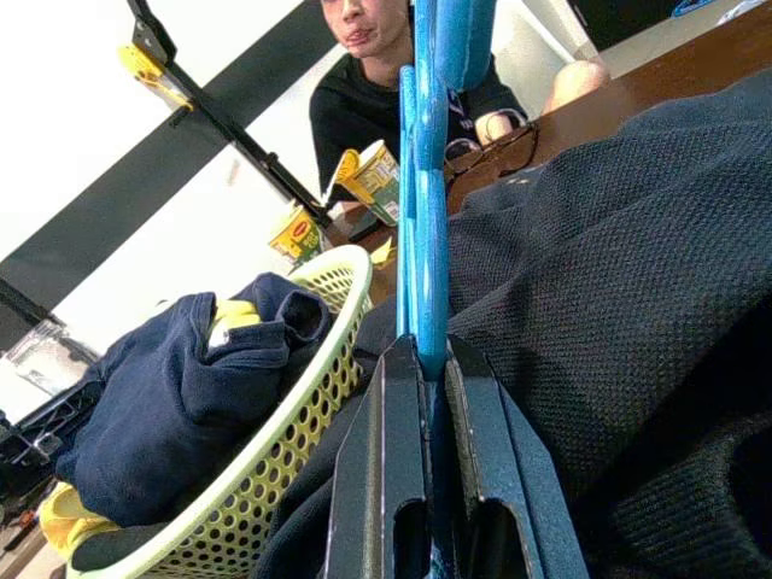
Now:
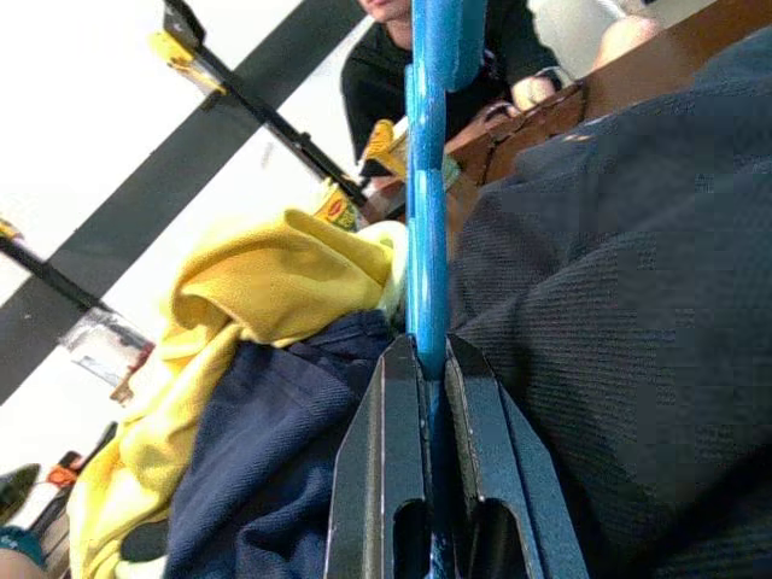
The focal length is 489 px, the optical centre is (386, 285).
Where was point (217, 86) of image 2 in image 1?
[185, 102]
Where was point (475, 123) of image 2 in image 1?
hidden
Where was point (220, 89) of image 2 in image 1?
[188, 105]
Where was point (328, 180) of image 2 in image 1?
[294, 201]
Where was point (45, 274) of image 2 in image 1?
out of view
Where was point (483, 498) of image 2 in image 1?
on the gripper
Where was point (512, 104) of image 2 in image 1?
[472, 138]
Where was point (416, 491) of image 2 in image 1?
on the gripper
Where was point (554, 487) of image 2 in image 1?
on the gripper
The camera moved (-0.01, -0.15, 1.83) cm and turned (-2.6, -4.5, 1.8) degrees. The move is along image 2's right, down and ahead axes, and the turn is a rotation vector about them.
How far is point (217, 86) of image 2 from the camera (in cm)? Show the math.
Same point in image 1: (185, 102)
Lens distortion: small
Corrected for the turn = (185, 102) rotated by (2.6, 4.5, -1.8) degrees = (220, 88)
Parallax in x = 220 - 217 = 3 px, too small to triangulate
Depth by eye ≈ 93.7 cm
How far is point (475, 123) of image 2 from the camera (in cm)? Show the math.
Same point in image 1: hidden, so can't triangulate
Depth by eye ≈ 95.8 cm
